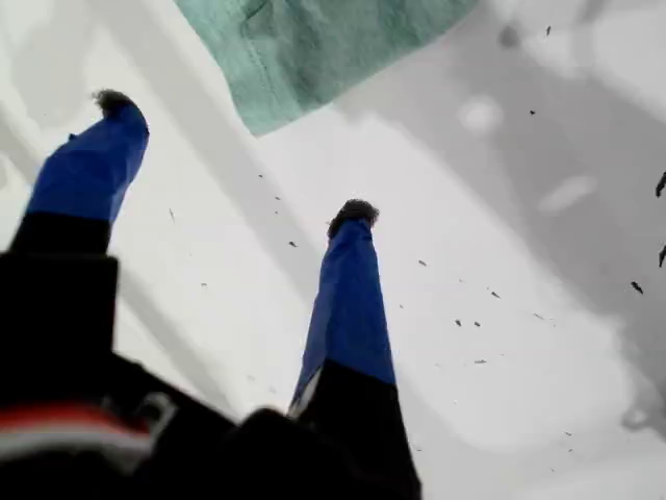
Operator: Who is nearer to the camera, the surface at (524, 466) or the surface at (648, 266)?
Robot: the surface at (648, 266)
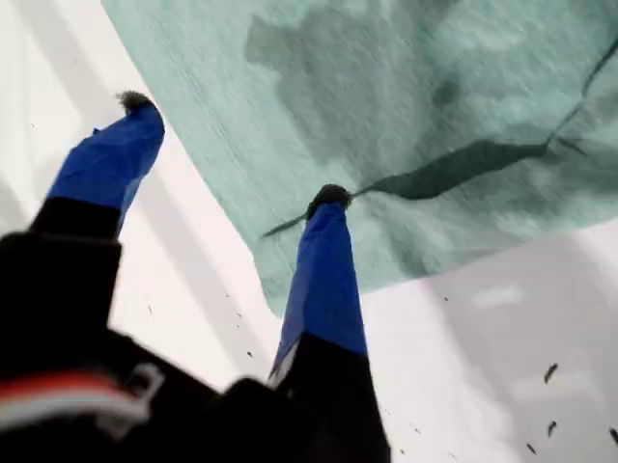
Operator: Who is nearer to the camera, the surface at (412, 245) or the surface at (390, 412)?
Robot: the surface at (412, 245)
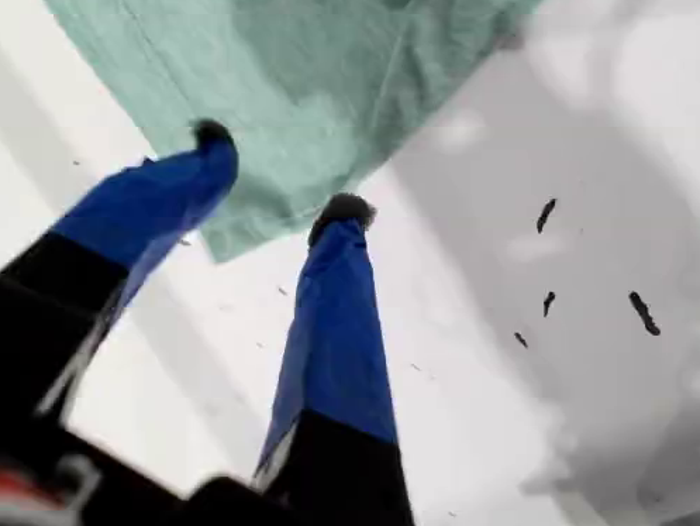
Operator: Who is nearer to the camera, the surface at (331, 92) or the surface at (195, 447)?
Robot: the surface at (331, 92)
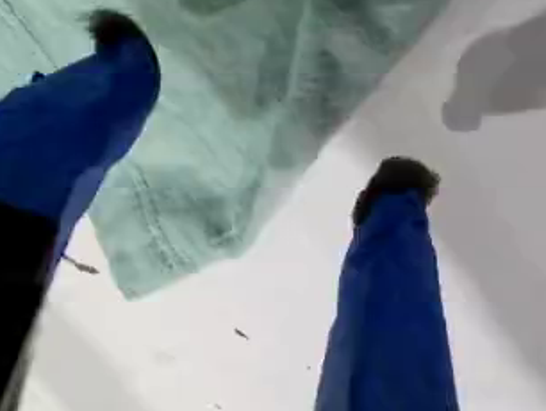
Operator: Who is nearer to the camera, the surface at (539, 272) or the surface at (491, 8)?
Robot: the surface at (491, 8)
